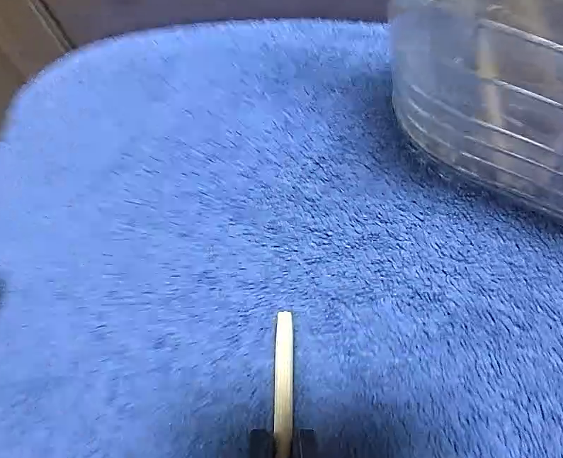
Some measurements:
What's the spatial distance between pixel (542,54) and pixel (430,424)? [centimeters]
The distance is about 11.4 cm.
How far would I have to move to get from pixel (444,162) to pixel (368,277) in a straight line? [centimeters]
Close to 5.6 cm.
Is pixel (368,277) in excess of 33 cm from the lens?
No
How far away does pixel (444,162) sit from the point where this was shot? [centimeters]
Pixel (444,162) sits about 16.0 cm away.
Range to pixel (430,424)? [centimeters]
11.9 cm.
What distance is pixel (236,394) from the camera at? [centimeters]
That's 13.7 cm.
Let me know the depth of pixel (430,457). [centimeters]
The depth is 11.4 cm.
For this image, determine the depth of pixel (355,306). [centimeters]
The depth is 14.4 cm.
